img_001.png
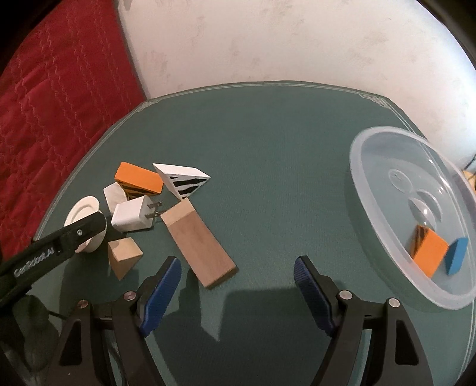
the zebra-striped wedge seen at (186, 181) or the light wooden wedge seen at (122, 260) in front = The light wooden wedge
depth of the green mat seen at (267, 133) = 22.9 centimetres
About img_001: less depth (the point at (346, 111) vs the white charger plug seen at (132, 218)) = The white charger plug seen at (132, 218)
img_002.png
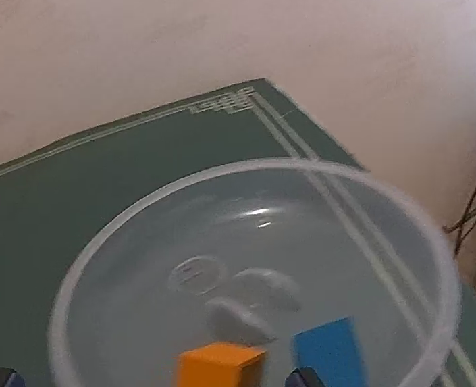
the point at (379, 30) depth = 56.3 centimetres
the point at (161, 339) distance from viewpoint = 22.3 centimetres
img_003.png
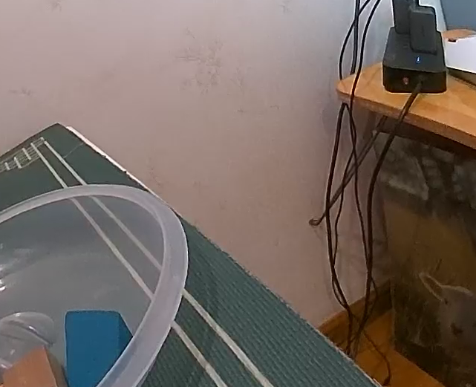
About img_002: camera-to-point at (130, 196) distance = 37.0 centimetres
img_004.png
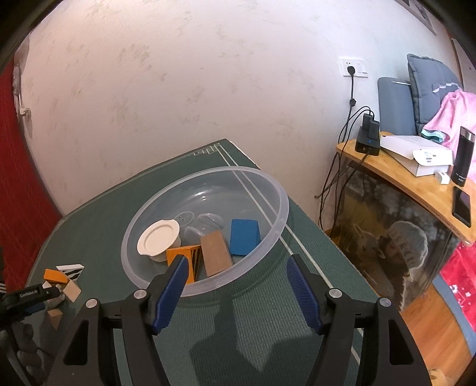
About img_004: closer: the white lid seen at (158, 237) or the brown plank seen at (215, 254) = The brown plank
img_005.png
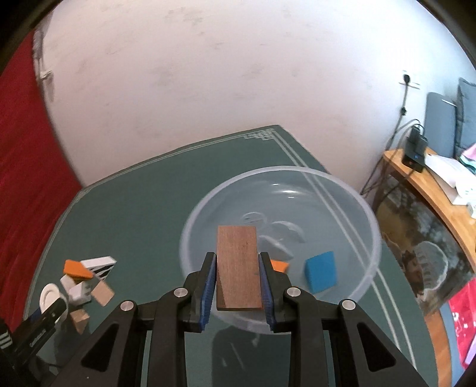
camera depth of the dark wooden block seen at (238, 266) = 11.0 centimetres
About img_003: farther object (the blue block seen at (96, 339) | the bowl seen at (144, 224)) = The bowl
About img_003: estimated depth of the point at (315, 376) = 16.4 centimetres
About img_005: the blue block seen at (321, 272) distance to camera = 15.6 centimetres
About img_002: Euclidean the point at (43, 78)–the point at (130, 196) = 27.9 centimetres
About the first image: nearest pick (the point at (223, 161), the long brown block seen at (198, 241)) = The long brown block seen at (198, 241)
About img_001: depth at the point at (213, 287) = 12.4 centimetres
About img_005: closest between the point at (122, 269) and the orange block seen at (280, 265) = The orange block seen at (280, 265)
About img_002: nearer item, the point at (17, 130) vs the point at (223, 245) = The point at (223, 245)
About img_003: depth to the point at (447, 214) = 63.9 centimetres
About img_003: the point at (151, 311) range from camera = 16.6 centimetres
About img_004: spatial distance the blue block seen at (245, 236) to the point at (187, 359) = 13.6 centimetres
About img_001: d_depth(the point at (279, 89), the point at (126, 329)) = 29.0 centimetres
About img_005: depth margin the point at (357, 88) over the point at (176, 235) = 15.5 centimetres
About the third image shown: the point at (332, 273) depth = 87.4 centimetres
